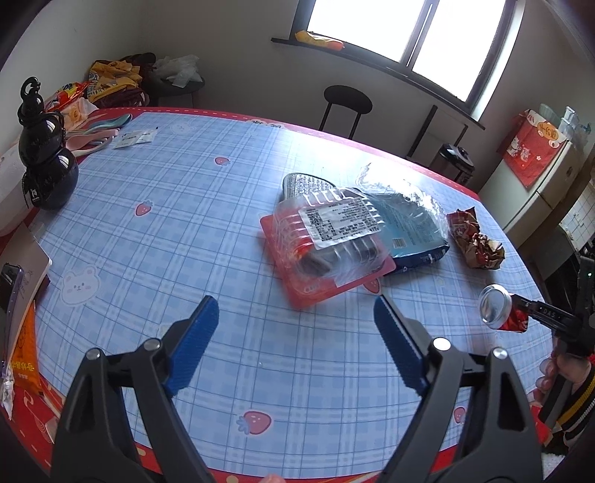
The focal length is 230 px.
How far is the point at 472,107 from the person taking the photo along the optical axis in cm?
117.2

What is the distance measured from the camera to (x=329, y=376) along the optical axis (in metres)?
0.197

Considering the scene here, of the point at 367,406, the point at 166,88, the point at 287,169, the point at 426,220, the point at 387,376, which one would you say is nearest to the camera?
the point at 367,406

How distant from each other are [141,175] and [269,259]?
265mm

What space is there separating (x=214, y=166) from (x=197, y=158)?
0.141 feet

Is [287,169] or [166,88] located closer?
[287,169]

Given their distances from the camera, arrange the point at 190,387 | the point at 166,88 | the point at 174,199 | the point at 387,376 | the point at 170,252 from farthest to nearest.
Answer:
the point at 166,88 → the point at 174,199 → the point at 170,252 → the point at 387,376 → the point at 190,387

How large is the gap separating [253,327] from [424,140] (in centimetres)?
164.5

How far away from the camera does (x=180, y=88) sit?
2.427 ft

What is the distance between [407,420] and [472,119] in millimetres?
1863

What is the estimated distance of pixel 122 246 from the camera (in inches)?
8.91

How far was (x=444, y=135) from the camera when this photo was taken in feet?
4.191

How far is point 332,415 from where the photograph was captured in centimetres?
17.0

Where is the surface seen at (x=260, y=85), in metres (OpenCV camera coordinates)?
(-0.203, -0.831, 1.029)

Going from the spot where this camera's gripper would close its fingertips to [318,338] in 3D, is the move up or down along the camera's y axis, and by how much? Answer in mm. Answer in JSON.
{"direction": "down", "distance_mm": 69}

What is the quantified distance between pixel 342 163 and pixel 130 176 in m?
0.412

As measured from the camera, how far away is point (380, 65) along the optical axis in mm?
984

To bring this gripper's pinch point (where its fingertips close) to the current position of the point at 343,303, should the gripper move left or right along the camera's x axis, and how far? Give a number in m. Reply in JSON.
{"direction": "right", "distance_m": 0.053}

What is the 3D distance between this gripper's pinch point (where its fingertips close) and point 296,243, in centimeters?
10.2

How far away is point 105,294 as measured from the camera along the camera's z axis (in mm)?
184

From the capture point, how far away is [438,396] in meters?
0.045

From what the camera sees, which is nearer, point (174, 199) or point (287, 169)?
point (174, 199)

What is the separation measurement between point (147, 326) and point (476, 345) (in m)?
0.444

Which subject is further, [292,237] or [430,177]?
[430,177]

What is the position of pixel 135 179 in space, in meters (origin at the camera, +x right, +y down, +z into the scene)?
(-0.269, -0.099, 0.300)

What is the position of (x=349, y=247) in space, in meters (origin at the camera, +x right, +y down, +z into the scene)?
(0.052, 0.009, 0.226)

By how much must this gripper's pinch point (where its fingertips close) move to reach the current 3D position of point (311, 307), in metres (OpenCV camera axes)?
(0.015, 0.041, 0.113)
